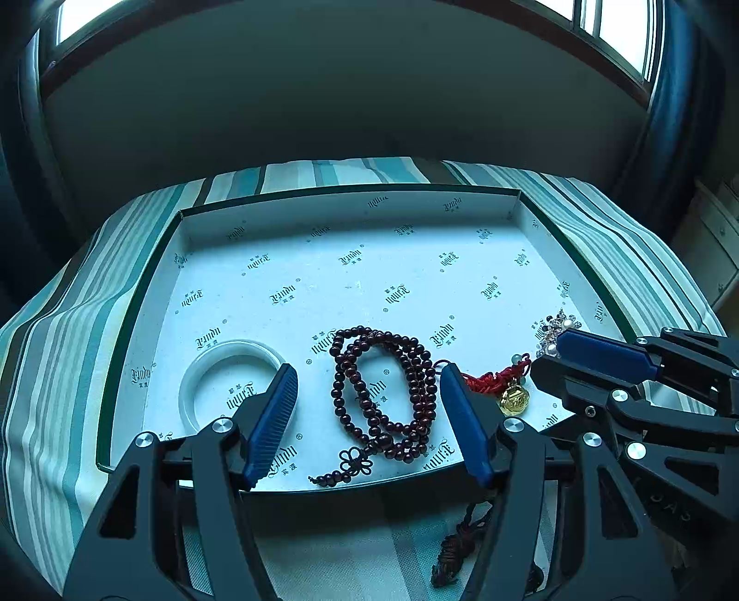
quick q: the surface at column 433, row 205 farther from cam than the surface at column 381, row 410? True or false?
True

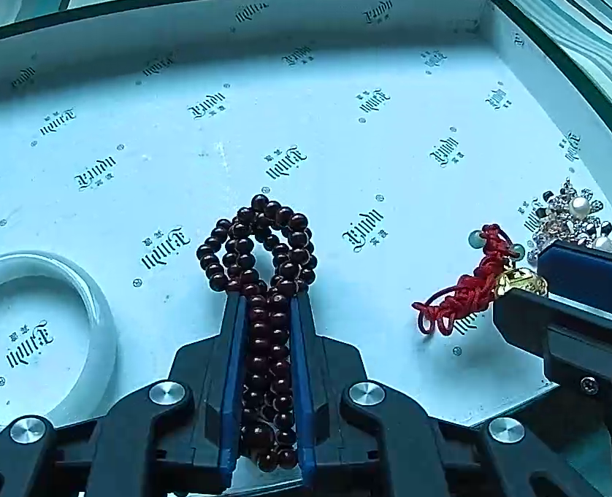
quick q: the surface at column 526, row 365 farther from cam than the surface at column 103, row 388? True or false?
True

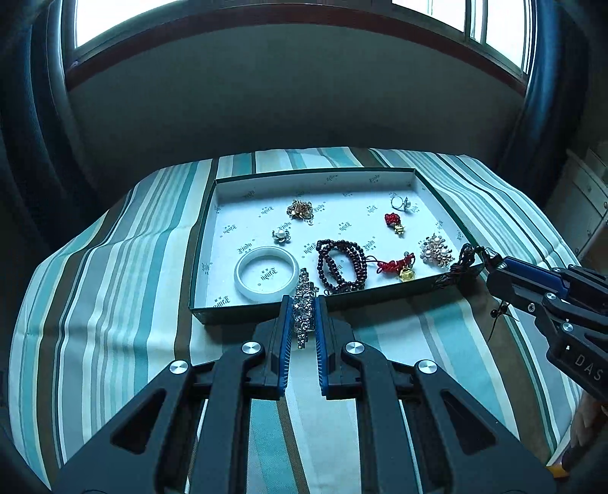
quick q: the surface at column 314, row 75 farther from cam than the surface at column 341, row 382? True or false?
True

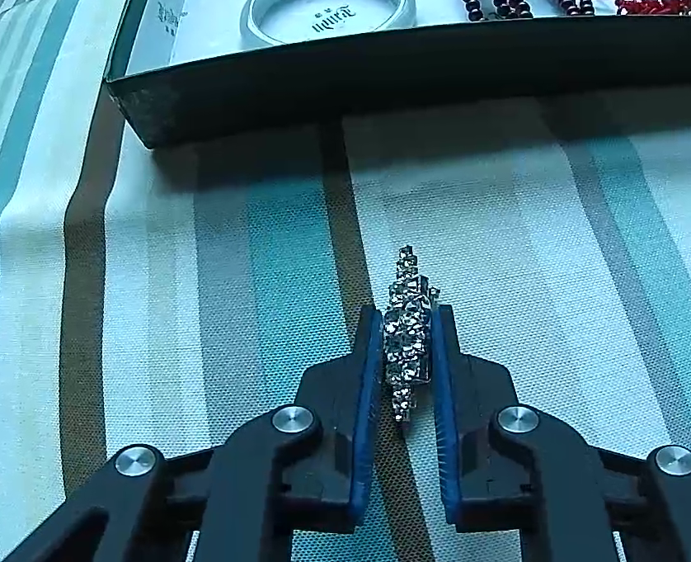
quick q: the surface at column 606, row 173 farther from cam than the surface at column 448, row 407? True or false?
True

